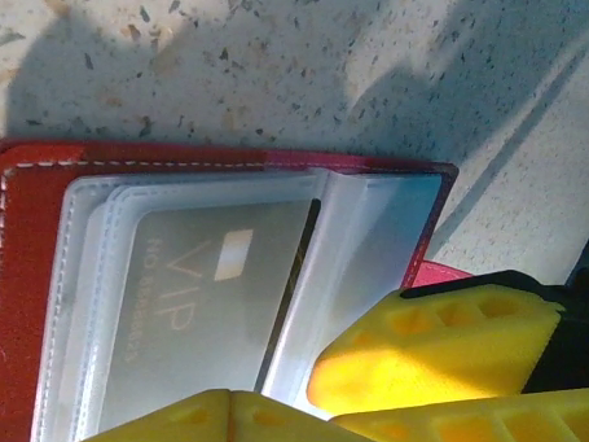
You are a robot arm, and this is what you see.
Which direction, left or right, aligns the end effector with the card holder near x=17, y=311?
left
Compute the depth of the card holder near x=17, y=311 in camera coordinates.
7.7 centimetres
Is the gripper going to be short of the sleeve near x=197, y=292 even after moving 4.1 centimetres in the direction it points?
nope
What two moves in the plane perpendicular to the gripper's axis would put the TCP in line with the sleeve near x=197, y=292?
0.7 centimetres left / 1.7 centimetres up
Based on the wrist camera, what up or down move of the end effector aligns it with the card holder near x=17, y=311?
2.7 centimetres up
